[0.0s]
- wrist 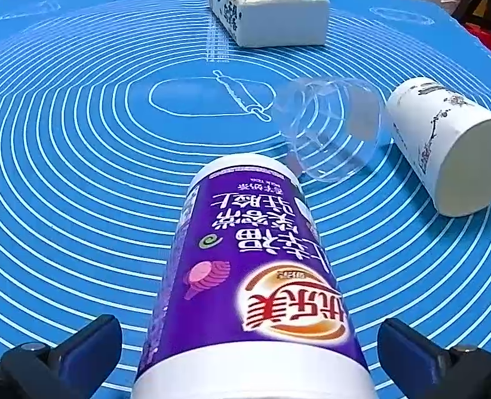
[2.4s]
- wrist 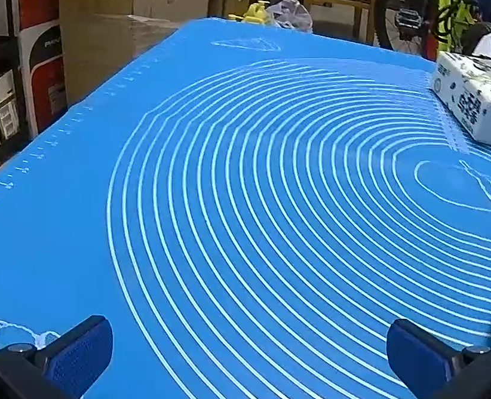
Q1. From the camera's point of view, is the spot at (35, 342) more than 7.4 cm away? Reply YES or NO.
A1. YES

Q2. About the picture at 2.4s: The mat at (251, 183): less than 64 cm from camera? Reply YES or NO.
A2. YES

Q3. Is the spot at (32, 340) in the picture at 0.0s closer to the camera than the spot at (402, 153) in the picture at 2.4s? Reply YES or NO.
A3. YES

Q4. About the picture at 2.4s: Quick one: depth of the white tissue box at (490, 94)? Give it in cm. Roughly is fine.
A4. 37 cm

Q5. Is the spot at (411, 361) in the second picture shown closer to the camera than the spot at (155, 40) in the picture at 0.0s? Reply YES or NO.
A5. YES

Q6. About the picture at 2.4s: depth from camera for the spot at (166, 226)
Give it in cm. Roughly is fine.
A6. 26 cm

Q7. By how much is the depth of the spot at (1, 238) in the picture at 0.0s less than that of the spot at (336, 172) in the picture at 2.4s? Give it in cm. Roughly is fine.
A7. 10 cm

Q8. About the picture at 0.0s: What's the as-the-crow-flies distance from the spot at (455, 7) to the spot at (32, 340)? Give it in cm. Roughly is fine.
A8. 141 cm

